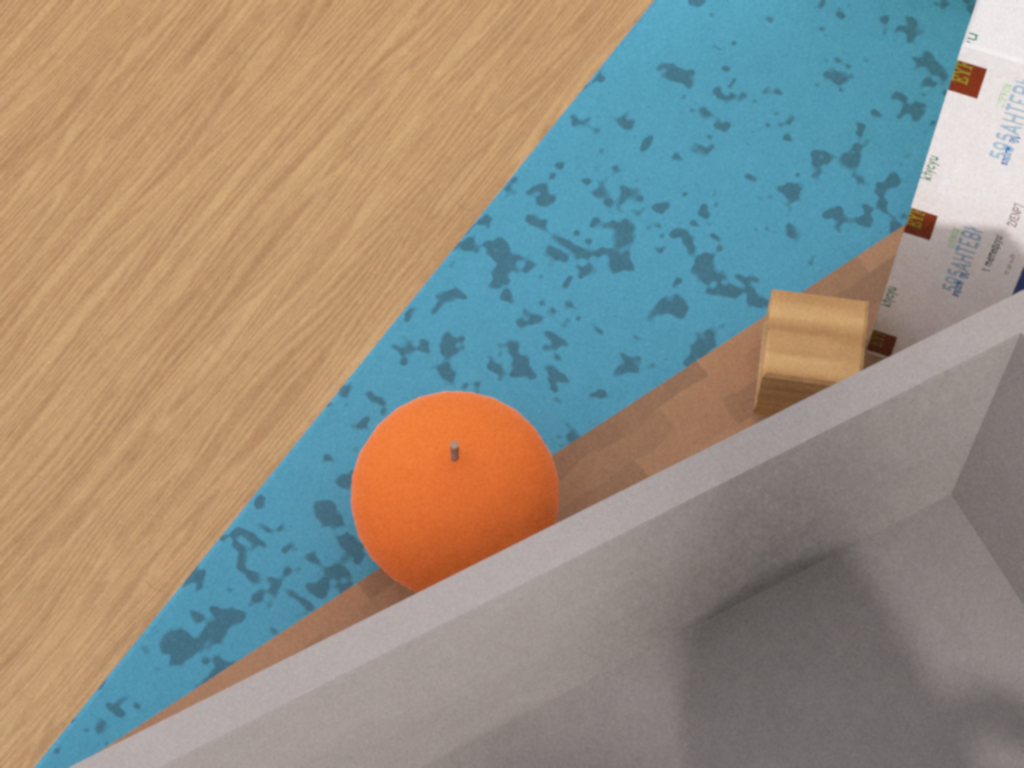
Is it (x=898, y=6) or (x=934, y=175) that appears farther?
(x=898, y=6)

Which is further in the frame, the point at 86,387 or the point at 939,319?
the point at 86,387

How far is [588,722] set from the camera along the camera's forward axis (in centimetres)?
79.9

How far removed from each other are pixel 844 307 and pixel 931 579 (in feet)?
0.29

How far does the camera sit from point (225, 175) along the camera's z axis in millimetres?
1924

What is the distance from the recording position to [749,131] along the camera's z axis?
890 mm

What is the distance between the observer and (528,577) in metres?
0.69

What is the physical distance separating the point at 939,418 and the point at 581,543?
12.2cm

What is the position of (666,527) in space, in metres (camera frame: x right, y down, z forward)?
(0.041, 0.038, 0.714)

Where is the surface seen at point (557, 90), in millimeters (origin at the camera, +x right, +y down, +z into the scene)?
(33, -216, 1957)

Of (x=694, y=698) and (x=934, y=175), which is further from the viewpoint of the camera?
(x=694, y=698)

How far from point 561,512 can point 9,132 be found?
1.19 metres

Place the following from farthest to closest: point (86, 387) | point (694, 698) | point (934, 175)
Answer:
1. point (86, 387)
2. point (694, 698)
3. point (934, 175)

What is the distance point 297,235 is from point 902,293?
113.0 centimetres

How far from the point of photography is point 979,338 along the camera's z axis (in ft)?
2.38

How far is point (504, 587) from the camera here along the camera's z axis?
27.25 inches

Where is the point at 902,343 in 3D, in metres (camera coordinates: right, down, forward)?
(0.123, -0.013, 0.840)

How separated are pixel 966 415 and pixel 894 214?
12.9 cm

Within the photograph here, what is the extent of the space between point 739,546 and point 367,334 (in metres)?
1.12

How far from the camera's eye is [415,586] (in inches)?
31.07

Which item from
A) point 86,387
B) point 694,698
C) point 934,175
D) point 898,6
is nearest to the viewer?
point 934,175

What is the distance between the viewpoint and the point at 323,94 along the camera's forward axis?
76.91 inches

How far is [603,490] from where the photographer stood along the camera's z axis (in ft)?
2.73
